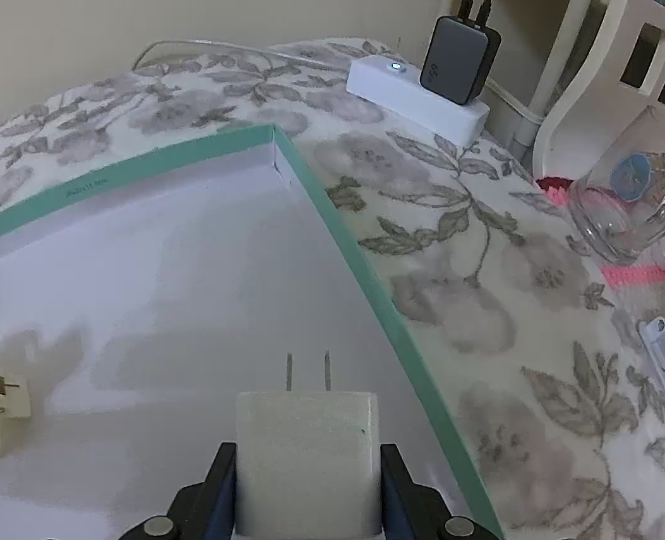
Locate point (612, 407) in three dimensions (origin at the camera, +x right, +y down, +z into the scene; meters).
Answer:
(0.159, 0.066, 0.165)

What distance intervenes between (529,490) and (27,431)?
0.23 m

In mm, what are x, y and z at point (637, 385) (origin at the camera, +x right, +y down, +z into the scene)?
(190, 57, 177)

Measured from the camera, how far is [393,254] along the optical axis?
0.671 feet

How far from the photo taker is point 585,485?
0.14m

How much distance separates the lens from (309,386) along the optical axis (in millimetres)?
152

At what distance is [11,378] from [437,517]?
0.573ft

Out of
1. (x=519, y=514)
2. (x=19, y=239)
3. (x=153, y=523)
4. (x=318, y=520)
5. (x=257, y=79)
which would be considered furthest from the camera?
(x=257, y=79)

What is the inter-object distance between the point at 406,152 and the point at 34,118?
13.72 inches

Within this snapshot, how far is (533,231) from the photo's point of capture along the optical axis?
23.9 centimetres

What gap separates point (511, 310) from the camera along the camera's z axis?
0.19 meters

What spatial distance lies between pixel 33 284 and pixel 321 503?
7.40 inches

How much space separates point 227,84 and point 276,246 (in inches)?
7.98

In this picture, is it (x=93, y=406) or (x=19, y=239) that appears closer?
(x=93, y=406)

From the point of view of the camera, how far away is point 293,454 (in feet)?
0.30

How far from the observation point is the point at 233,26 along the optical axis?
0.37 meters

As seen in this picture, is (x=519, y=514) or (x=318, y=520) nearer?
(x=318, y=520)

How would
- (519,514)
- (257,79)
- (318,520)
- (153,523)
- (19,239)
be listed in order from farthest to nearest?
(257,79) > (19,239) > (519,514) > (318,520) > (153,523)

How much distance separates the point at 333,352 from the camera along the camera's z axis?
6.43 inches

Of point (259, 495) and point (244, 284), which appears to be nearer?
point (259, 495)

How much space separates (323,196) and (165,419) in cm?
12.2

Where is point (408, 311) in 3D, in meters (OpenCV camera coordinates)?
(0.037, 0.019, 0.183)

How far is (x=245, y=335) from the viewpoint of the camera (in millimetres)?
163
